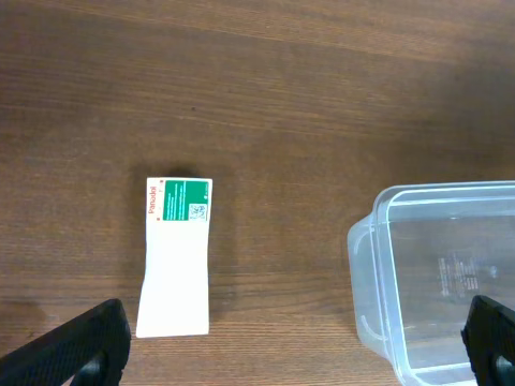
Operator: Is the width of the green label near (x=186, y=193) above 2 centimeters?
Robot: yes
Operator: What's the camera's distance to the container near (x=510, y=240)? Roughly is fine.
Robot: approx. 36 centimeters
